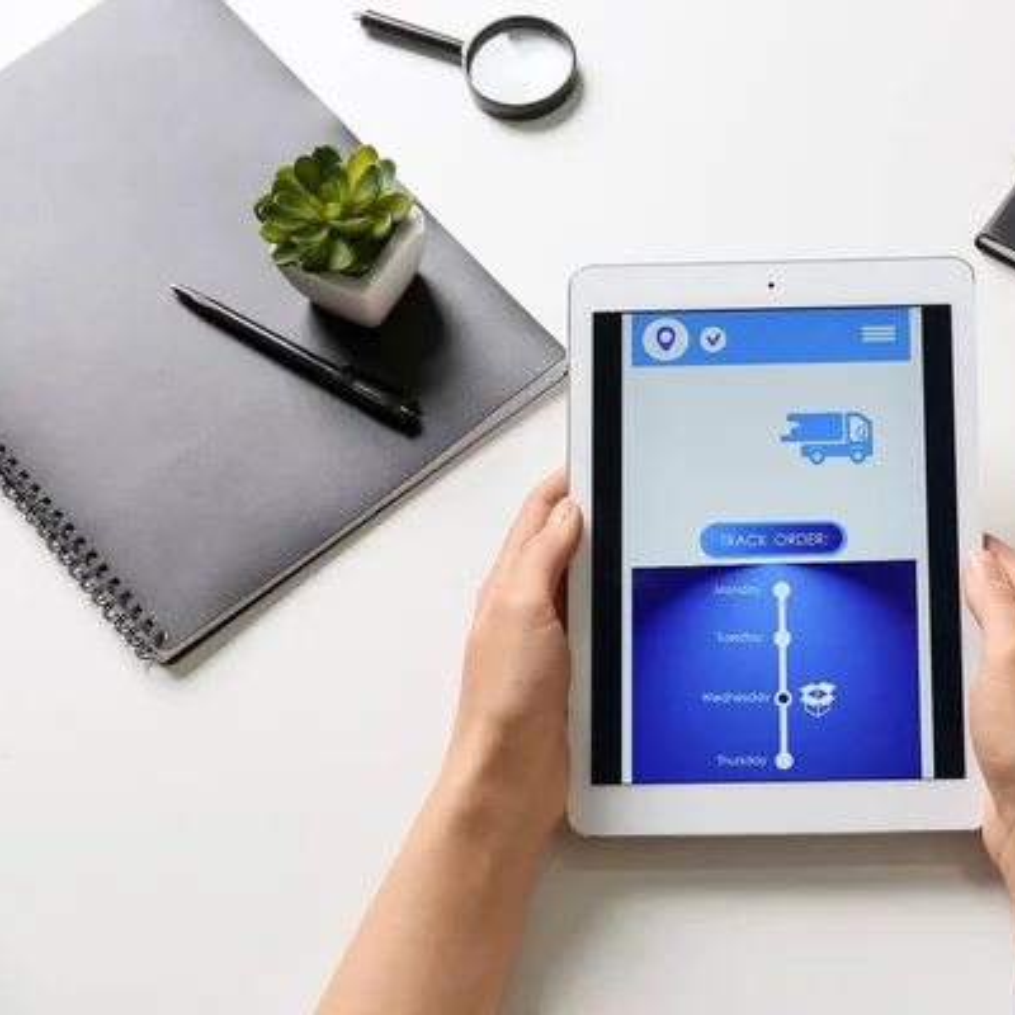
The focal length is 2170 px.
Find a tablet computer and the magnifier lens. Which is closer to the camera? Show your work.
Tablet computer: pixel (772, 549), depth: about 95.1 cm
Magnifier lens: pixel (521, 67), depth: about 109.7 cm
Compare the depths: 95.1 < 109.7
Closer to the camera: tablet computer
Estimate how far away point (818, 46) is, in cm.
110.1
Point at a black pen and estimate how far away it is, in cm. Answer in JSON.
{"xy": [310, 364], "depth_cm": 102.1}
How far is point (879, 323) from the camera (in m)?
0.965
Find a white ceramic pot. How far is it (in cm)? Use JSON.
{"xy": [371, 282], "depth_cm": 100.0}
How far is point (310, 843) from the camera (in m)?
0.948
